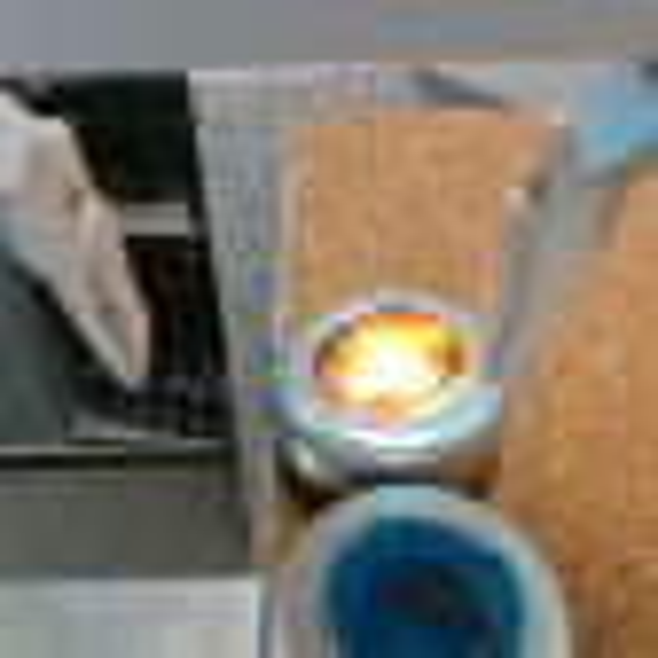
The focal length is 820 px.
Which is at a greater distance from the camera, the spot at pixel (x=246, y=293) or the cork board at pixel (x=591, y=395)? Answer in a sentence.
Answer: Of the spot at pixel (x=246, y=293) and the cork board at pixel (x=591, y=395), the more distant from the viewpoint is the spot at pixel (x=246, y=293).
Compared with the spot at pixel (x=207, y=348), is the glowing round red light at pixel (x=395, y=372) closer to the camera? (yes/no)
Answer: yes
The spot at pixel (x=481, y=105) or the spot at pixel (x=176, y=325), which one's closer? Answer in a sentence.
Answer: Weighing the spot at pixel (x=176, y=325) against the spot at pixel (x=481, y=105) for camera distance, the nearer is the spot at pixel (x=481, y=105).
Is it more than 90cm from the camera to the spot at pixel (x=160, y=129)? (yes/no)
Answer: yes
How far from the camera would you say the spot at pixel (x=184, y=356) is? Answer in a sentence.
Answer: The image puts the spot at pixel (x=184, y=356) at a depth of 172cm.
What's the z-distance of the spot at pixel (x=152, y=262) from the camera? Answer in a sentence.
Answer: Relative to the camera, the spot at pixel (x=152, y=262) sits at a depth of 152cm.
